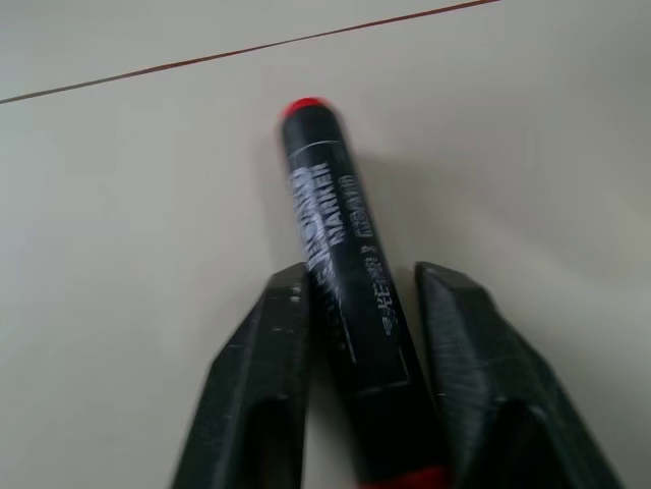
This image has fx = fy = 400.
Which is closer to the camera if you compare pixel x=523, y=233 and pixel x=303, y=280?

Pixel x=303, y=280 is in front.

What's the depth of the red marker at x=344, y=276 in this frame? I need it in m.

It's roughly 0.086 m from the lens.

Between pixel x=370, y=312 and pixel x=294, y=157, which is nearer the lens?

That would be pixel x=370, y=312.

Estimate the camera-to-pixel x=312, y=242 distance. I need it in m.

Roughly 0.092 m from the viewpoint.

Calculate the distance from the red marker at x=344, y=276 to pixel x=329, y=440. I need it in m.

I'd say 0.038 m.

